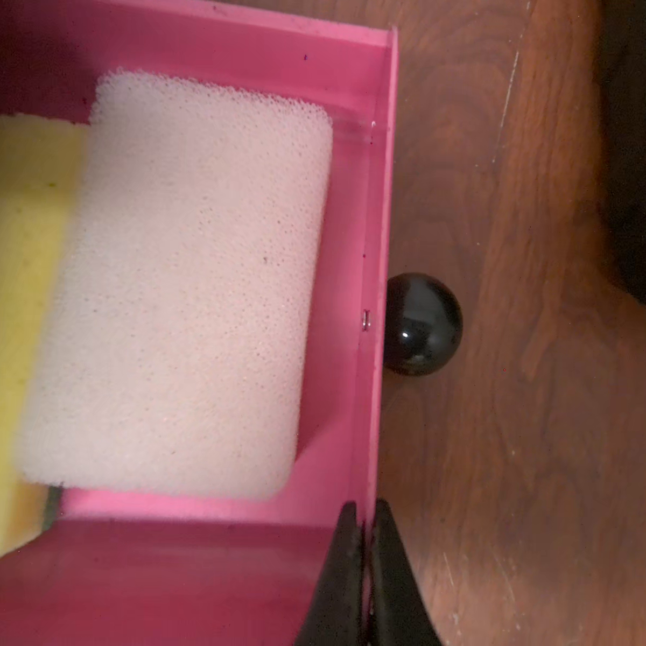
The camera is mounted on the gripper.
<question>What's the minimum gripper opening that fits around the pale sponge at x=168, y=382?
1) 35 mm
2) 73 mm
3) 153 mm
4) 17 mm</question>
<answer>2</answer>
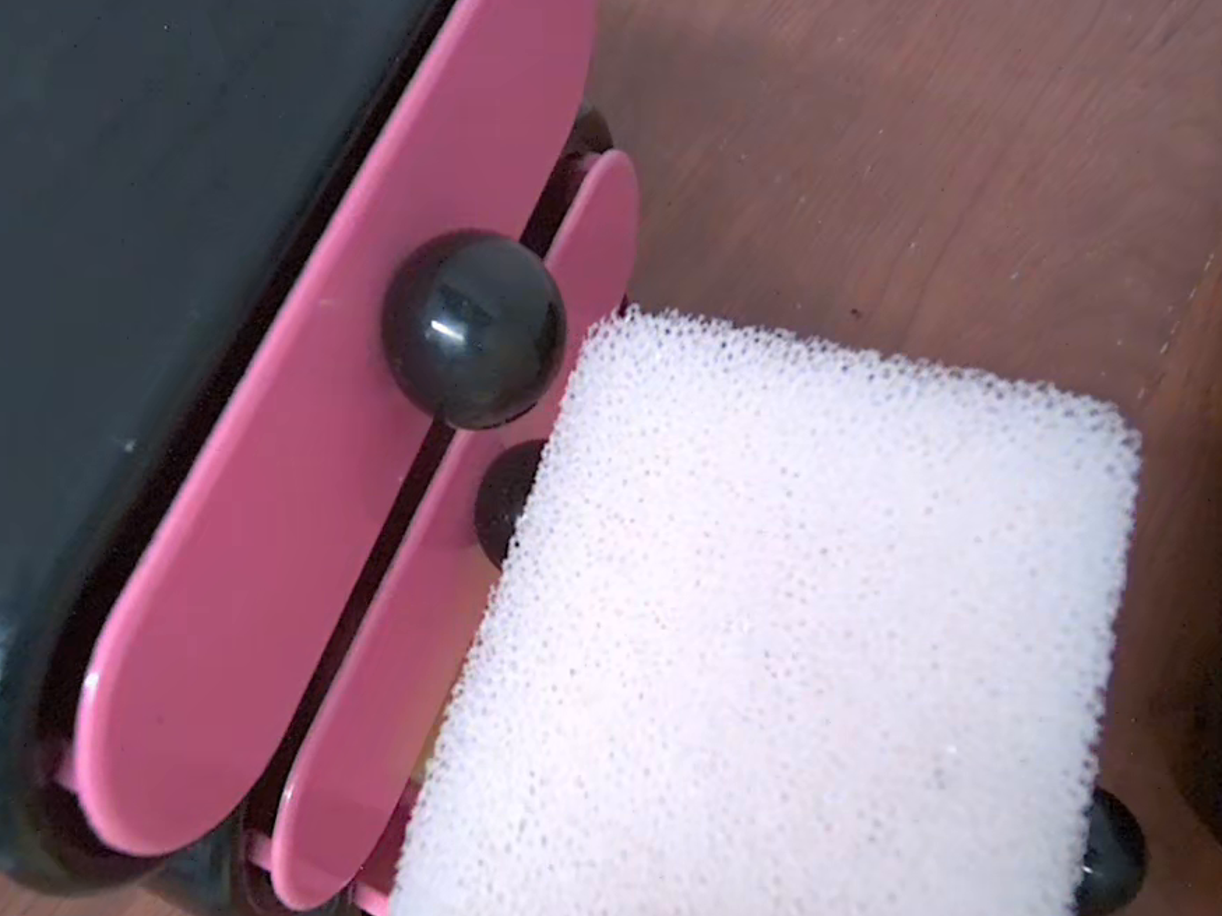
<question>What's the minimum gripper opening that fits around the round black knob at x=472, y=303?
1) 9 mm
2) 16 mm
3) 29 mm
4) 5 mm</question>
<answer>3</answer>
